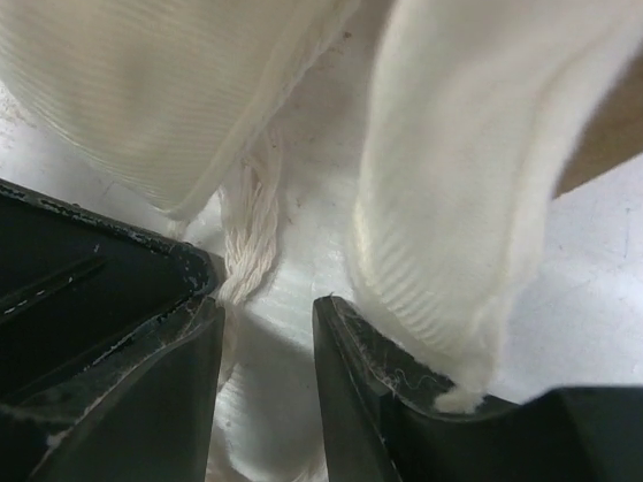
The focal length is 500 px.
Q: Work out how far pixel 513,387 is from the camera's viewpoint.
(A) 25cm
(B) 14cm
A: (B)
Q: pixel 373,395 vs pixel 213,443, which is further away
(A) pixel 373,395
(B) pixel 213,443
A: (B)
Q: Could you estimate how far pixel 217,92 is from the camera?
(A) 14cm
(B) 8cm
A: (B)
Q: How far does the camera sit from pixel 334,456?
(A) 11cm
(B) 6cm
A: (A)
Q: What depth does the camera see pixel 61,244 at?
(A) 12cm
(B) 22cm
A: (A)
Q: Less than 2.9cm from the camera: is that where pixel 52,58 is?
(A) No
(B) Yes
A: (A)
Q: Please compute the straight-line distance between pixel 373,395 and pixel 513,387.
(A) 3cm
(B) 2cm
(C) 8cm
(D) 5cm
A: (C)
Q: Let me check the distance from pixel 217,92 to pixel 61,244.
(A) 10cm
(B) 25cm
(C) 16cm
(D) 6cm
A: (D)
